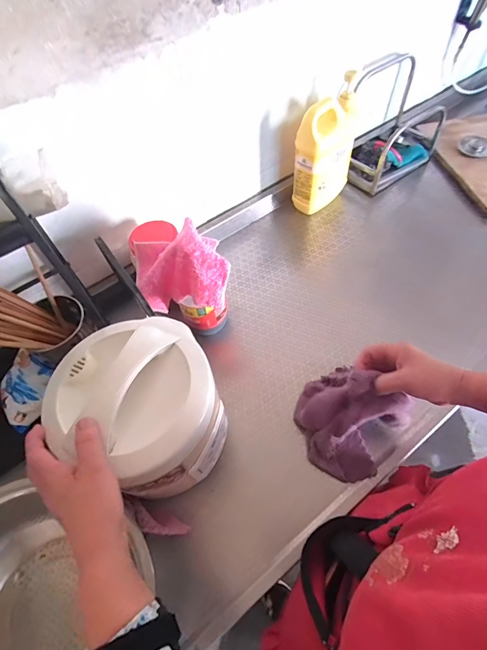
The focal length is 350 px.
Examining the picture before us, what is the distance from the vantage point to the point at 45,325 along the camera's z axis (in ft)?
1.761

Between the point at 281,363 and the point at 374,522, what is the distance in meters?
0.308

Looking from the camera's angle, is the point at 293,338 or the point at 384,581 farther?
the point at 293,338

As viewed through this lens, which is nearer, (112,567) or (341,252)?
(112,567)

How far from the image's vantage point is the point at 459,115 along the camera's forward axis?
1103mm

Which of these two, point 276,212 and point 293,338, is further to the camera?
point 276,212

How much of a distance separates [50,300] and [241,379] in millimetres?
342

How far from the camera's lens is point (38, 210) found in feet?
1.296

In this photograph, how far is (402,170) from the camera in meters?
0.934

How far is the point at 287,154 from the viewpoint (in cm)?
81.5

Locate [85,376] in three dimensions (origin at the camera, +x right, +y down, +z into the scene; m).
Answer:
(-0.194, 0.063, 0.435)

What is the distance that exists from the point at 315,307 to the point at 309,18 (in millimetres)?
525

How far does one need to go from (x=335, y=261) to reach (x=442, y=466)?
1.007 meters

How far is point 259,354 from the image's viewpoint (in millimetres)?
672

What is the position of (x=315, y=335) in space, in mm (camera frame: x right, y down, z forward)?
(140, 21, 689)

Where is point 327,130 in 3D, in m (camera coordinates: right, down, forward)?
(0.166, -0.386, 0.698)

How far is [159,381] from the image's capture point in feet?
1.401

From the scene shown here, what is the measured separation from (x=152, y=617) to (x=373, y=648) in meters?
0.183

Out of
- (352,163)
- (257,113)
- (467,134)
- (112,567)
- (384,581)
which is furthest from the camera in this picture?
(467,134)

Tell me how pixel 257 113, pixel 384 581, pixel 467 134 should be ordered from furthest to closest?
pixel 467 134 > pixel 257 113 > pixel 384 581

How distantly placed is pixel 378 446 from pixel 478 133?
0.973m

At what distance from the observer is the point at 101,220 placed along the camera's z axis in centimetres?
64.8

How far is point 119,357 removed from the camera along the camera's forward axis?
1.485 ft
